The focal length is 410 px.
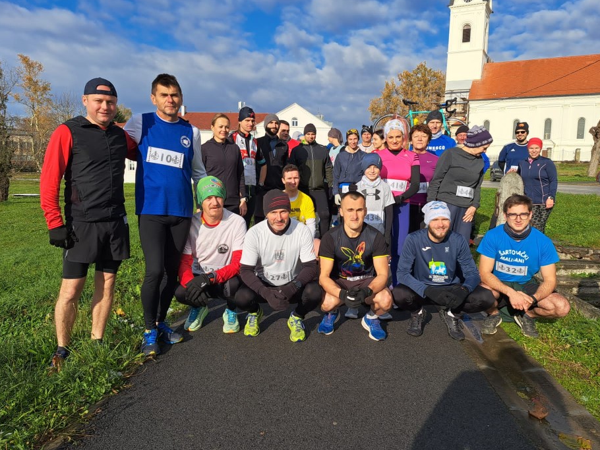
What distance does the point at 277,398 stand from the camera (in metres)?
2.96

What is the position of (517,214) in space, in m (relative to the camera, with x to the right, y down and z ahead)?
(2.17, -0.11, 4.05)

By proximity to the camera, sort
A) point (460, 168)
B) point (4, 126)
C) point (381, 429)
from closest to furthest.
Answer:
point (381, 429) → point (460, 168) → point (4, 126)

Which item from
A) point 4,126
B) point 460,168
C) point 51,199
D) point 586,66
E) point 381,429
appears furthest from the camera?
point 586,66

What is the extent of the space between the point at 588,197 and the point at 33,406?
16722 millimetres

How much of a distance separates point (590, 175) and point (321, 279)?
106ft

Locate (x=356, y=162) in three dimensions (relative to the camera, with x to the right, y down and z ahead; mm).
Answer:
(812, -903, 5825)

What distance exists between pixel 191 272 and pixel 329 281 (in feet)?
4.57

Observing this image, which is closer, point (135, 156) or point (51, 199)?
point (51, 199)

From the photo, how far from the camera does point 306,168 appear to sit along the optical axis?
637 centimetres

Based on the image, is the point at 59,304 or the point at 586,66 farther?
the point at 586,66

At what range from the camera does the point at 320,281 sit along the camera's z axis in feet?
13.5

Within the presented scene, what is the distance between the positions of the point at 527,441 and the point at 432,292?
1579 millimetres

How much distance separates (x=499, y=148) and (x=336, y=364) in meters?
54.8

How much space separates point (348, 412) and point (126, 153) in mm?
2710

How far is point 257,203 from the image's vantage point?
19.8 feet

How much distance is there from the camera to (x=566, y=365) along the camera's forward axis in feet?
11.3

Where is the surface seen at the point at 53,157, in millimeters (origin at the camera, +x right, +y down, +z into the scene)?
(-1861, -509, 3058)

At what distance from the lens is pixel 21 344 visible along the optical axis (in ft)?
12.1

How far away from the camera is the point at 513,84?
53120mm

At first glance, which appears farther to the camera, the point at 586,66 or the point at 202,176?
the point at 586,66

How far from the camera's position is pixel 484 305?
3920mm

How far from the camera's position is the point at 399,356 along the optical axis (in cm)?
365
